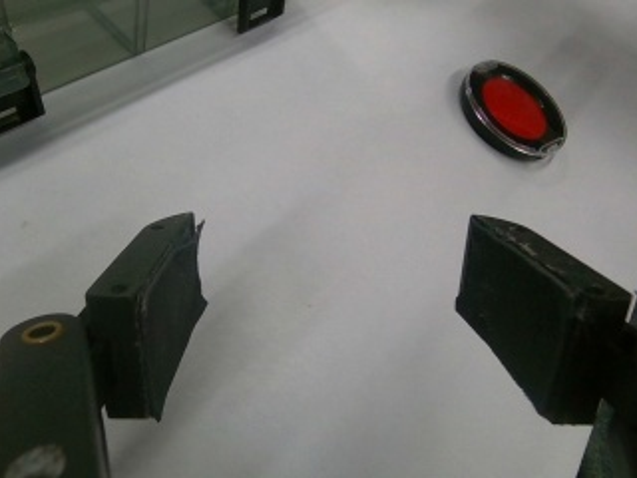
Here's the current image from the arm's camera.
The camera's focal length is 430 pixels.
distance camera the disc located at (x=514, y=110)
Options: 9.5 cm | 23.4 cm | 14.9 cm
23.4 cm
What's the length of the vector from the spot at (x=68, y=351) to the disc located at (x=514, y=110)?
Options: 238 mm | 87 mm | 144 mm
238 mm
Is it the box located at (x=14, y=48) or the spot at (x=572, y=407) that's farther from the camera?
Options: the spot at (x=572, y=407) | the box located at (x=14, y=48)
the box located at (x=14, y=48)
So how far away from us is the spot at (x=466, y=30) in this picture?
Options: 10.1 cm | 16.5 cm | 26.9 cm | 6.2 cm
26.9 cm
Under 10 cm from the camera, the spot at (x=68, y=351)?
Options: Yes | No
Yes
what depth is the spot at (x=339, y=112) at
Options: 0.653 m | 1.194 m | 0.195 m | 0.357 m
0.195 m
